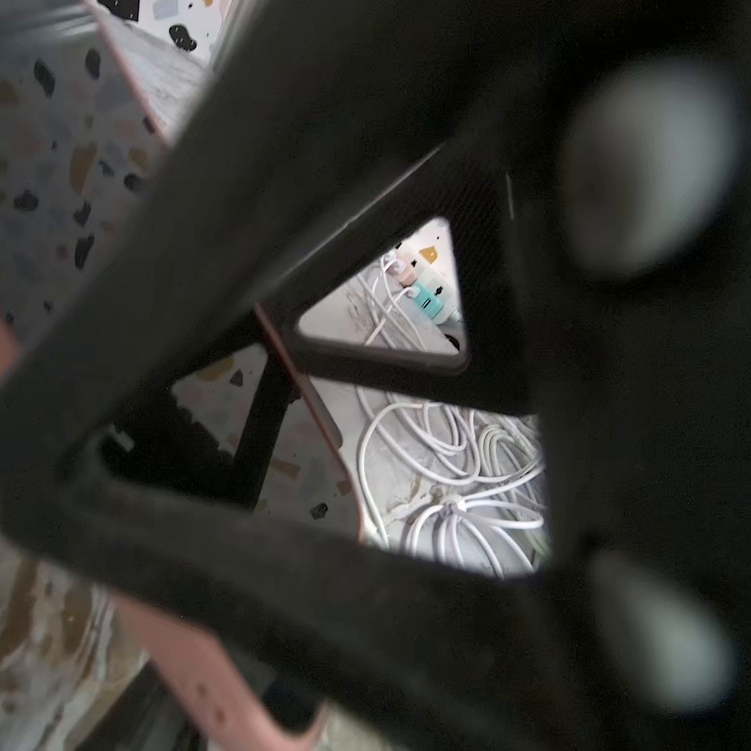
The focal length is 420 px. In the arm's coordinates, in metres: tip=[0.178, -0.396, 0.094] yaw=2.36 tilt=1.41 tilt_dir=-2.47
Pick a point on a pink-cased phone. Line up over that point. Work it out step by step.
Pink-cased phone: pixel (203, 663)
Spot straight below the gripper: (188, 724)
Offset right in the picture: about -0.035 m (measured parallel to the ground, though from here the point appears right of the landing spot)
Offset up in the picture: about -0.021 m (measured parallel to the ground, though from here the point appears above the landing spot)
Picture right, in the arm's axes = (cos(yaw), sin(yaw)) = (cos(2.36), sin(2.36)) = (-0.710, 0.704)
Picture up, in the arm's axes = (-sin(yaw), cos(yaw)) = (-0.704, -0.710)
Move = offset right * picture right + offset up * picture up = -0.035 * (-0.710, 0.704) + (-0.021) * (-0.704, -0.710) = (0.040, -0.010) m
Target = tip + move = (0.178, -0.396) + (0.040, -0.010) = (0.218, -0.406) m
Distance to move = sqrt(0.040^2 + (-0.010)^2) = 0.041 m
Lined up before moving (within 0.02 m)? 0.041 >= 0.02, so no
